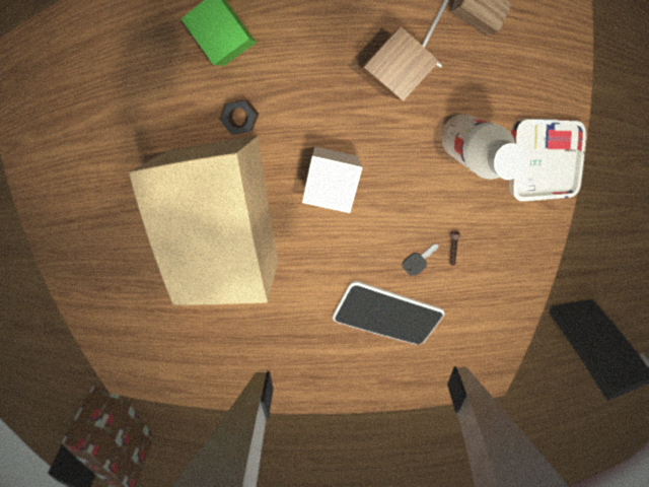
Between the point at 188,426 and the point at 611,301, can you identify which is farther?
the point at 188,426

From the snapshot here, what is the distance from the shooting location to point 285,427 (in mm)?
1608

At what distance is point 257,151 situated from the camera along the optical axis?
322 mm

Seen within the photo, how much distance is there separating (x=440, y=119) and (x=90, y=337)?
2.146 feet

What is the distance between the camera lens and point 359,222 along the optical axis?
0.374 metres

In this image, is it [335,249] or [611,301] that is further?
[611,301]

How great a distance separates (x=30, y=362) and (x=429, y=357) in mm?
2542

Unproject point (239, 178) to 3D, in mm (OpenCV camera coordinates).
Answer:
(-70, -54, 263)

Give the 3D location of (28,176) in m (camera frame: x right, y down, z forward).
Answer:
(-0.436, -0.100, 0.343)

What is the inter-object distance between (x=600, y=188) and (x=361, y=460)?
1995mm

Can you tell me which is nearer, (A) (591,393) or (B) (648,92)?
(B) (648,92)

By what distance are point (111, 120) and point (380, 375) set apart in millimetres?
528

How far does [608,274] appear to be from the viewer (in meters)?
1.118

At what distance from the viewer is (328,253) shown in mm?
393

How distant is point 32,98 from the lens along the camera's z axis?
0.956 feet

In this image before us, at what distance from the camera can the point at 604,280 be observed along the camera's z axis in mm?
1134

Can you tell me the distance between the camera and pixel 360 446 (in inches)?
67.29

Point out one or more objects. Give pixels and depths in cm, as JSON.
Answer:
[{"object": "bottle", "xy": [483, 147], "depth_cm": 24.4}, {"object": "block", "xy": [333, 180], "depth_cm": 30.3}, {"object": "key", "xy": [417, 261], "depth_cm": 39.2}, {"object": "nut", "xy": [232, 124], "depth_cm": 31.2}, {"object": "bolt", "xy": [453, 246], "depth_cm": 37.5}, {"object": "box", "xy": [209, 222], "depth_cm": 28.2}]
